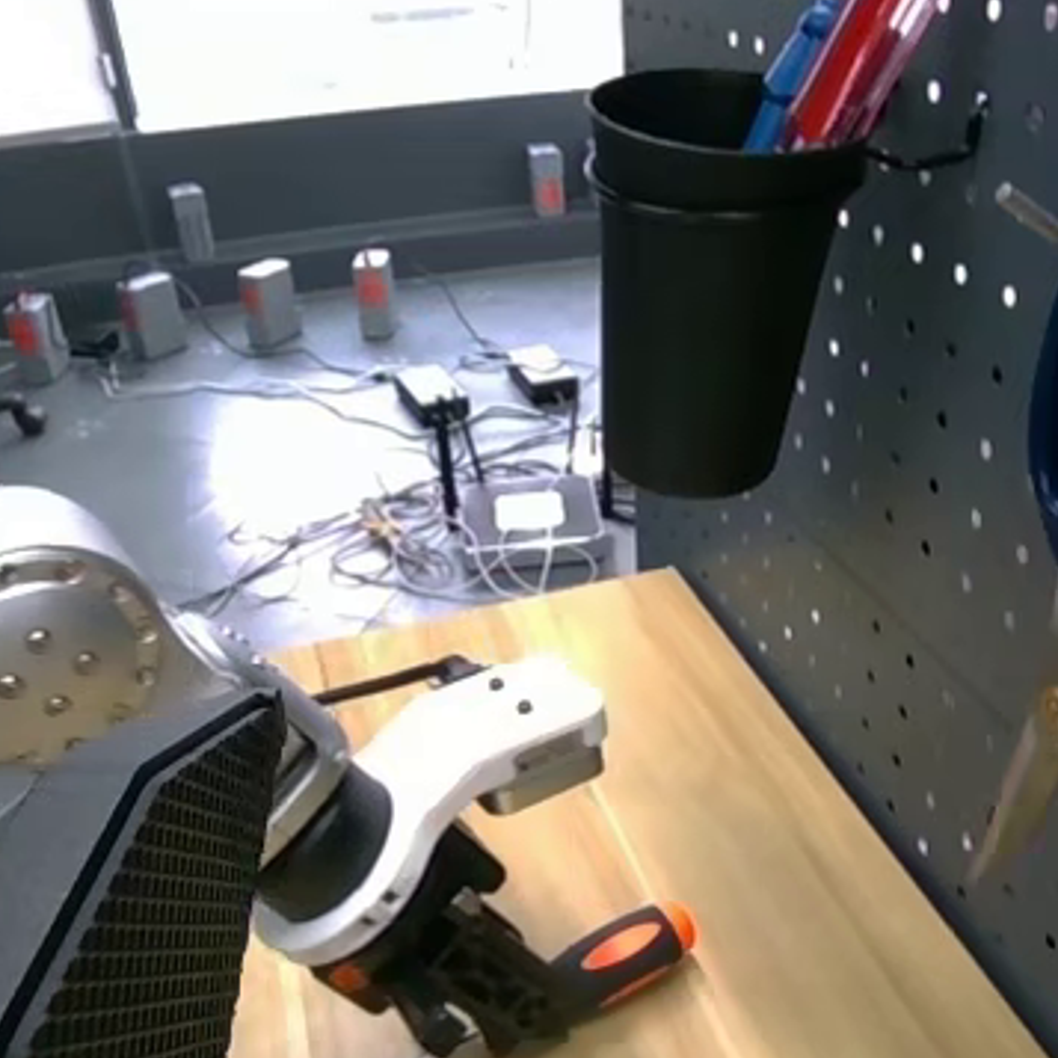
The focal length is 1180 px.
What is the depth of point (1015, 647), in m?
0.382
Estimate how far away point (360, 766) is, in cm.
35.6
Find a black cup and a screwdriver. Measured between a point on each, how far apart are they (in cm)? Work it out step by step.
Black cup: pixel (712, 229), depth: about 34.3 cm
Screwdriver: pixel (635, 949), depth: about 41.6 cm
Difference in the image plane: about 23.3 cm
Depth difference = 41.6 - 34.3 = 7.3 cm
Distance = sqrt(difference in the image plane^2 + depth difference^2) = sqrt(23.3^2 + 7.3^2) = 24.4 cm
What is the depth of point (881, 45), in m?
0.326
